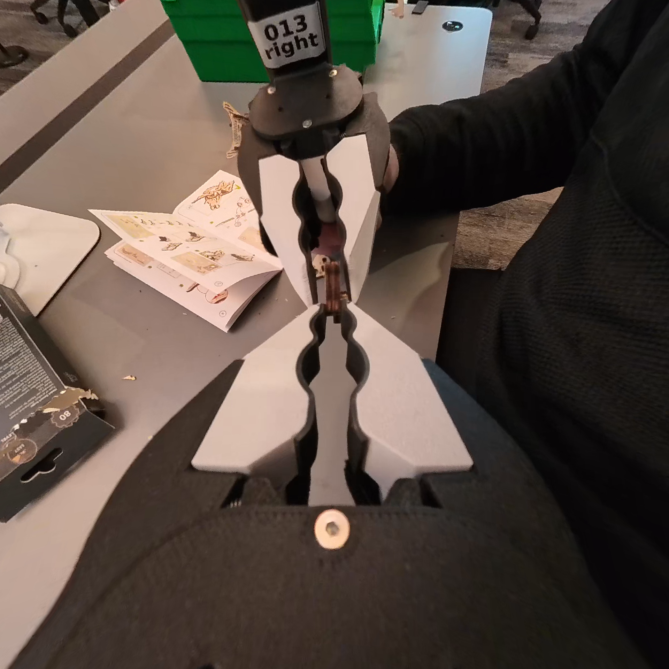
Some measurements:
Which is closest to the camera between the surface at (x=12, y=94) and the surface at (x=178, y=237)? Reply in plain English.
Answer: Should be the surface at (x=178, y=237).
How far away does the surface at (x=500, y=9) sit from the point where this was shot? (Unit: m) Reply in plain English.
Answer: Around 1.891 m.
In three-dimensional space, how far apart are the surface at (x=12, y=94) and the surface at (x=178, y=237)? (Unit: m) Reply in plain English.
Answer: Roughly 0.518 m.
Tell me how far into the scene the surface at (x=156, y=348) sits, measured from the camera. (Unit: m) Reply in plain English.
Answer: About 0.266 m.
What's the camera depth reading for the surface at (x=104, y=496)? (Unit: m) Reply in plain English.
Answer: 0.217 m.
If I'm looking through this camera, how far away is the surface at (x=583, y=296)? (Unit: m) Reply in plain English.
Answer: Around 0.146 m.
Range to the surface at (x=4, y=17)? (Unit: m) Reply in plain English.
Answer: The camera is 2.266 m from the surface at (x=4, y=17).
